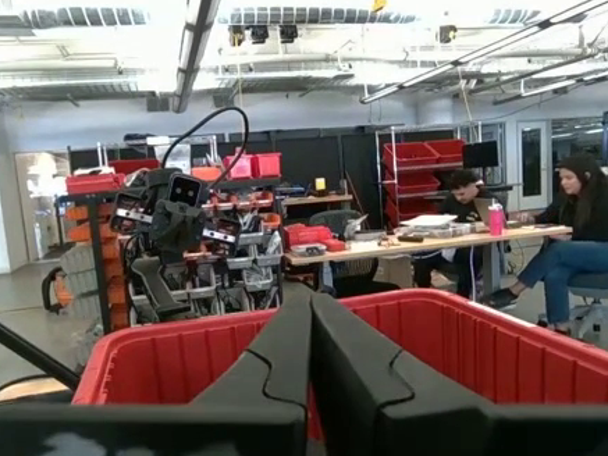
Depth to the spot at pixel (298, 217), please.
Approximately 4551 mm.
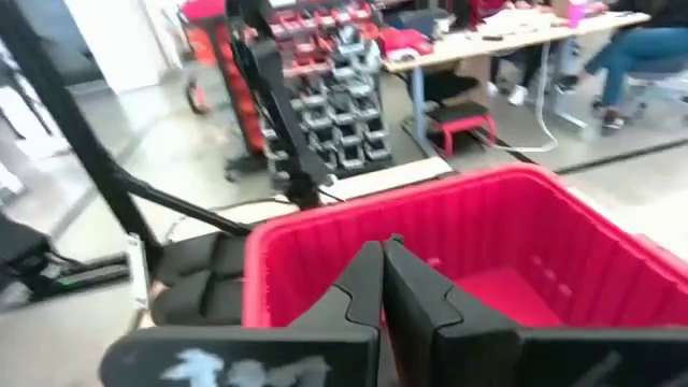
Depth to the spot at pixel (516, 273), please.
Approximately 558 mm.
